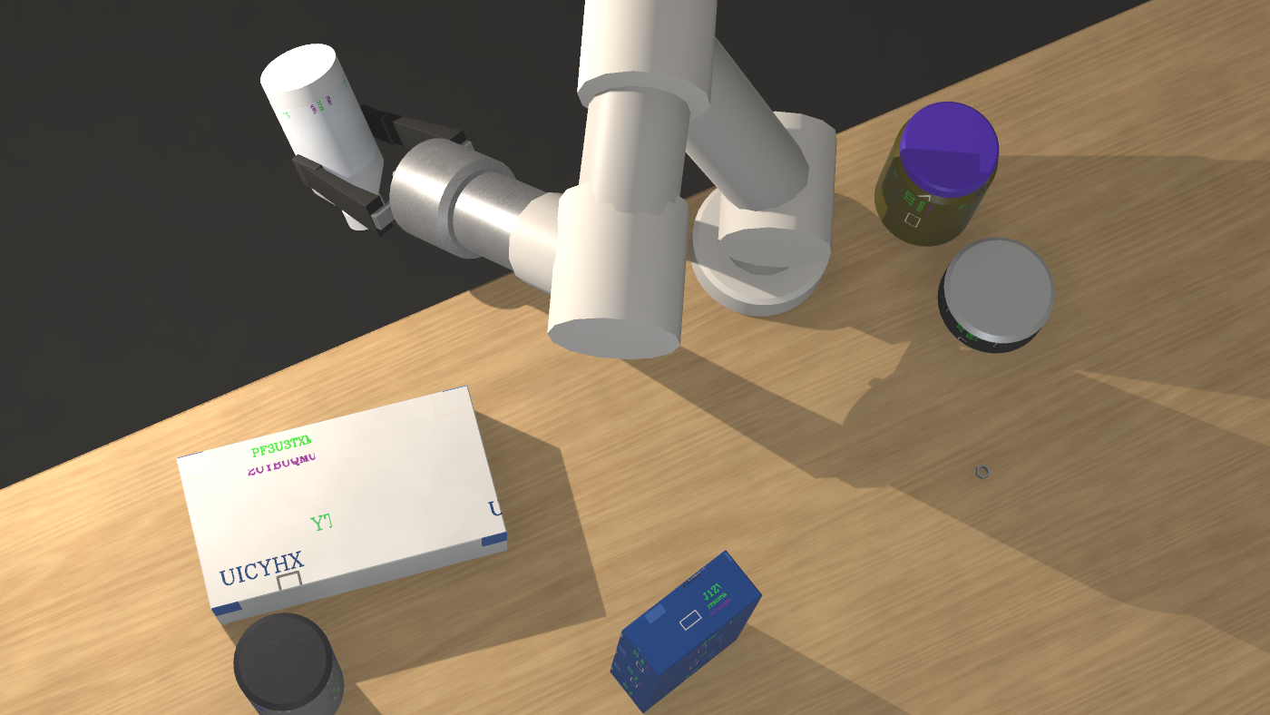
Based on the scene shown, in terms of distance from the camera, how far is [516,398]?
5.506 ft

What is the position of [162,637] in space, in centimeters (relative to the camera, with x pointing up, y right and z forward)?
(-20.2, -34.1, 161.0)

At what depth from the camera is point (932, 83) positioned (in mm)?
2449

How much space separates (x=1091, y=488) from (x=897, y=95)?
85.3 centimetres

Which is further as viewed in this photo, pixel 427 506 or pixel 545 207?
pixel 427 506

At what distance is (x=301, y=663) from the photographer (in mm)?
1489

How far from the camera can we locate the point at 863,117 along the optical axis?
7.980ft

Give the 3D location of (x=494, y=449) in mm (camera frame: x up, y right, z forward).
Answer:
(-69, -105, 1666)

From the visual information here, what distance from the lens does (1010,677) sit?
5.373ft

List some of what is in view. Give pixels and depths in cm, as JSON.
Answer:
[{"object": "box", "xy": [684, 631], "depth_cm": 146.0}, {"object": "bottle", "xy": [324, 117], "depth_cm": 153.0}]

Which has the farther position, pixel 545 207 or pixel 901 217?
pixel 901 217

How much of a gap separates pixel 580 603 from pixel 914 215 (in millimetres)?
383

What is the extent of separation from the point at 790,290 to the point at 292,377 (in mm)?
379

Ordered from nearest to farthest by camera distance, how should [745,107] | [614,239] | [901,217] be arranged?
[614,239] → [745,107] → [901,217]

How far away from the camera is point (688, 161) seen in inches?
94.69

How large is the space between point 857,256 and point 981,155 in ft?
0.467

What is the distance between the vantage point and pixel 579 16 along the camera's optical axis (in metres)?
2.448

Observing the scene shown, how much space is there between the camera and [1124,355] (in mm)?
1716
